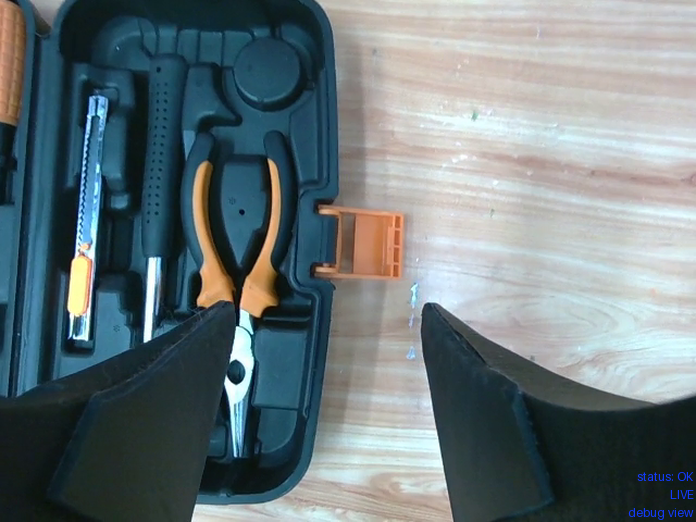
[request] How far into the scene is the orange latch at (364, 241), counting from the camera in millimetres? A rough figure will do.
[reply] 231 millimeters.
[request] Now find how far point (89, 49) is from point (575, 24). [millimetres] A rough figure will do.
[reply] 266 millimeters.
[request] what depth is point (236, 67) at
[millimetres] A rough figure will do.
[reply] 219 millimeters.
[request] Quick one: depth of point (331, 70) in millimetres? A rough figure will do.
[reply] 204 millimeters.
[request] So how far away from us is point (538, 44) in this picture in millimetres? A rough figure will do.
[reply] 233 millimeters.
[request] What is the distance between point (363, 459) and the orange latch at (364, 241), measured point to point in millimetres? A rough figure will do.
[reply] 117 millimeters.
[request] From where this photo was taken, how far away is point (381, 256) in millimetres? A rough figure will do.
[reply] 230 millimeters.
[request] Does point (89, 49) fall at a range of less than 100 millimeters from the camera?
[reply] No.
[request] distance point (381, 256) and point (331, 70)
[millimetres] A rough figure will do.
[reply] 97 millimeters.
